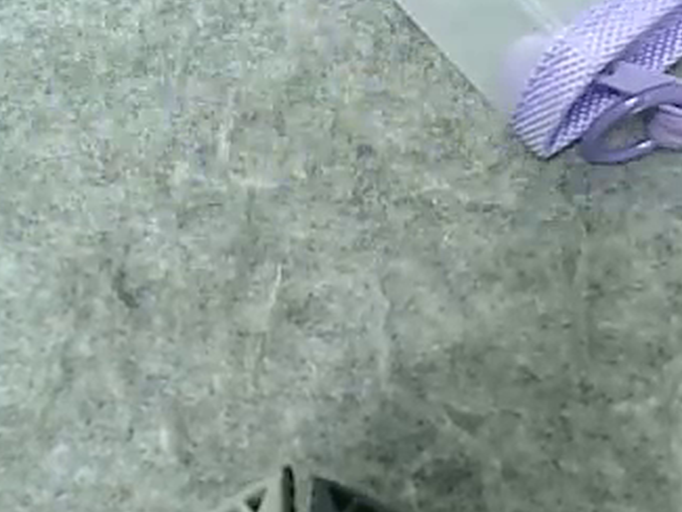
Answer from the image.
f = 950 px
Q1. What's the depth to the spot at pixel <40, 171>? [centimetres]
A1. 19.7 cm from the camera.

Q2. Report the depth value at the spot at pixel <286, 351>. [centimetres]
A2. Its depth is about 17.7 cm.

Q3. Depth of the spot at pixel <617, 95> from the viewer? [centimetres]
A3. The spot at pixel <617, 95> sits about 18.5 cm away.

Q4. How far does the camera sit from the spot at pixel <580, 55>? [centimetres]
A4. The depth is 18.0 cm.

Q5. How far does the spot at pixel <177, 137> lie from the point of view of this shot? [centimetres]
A5. 20.1 cm from the camera.

Q6. How far back from the lens is the spot at pixel <330, 143>? [centimetres]
A6. Estimated at 20.0 cm.

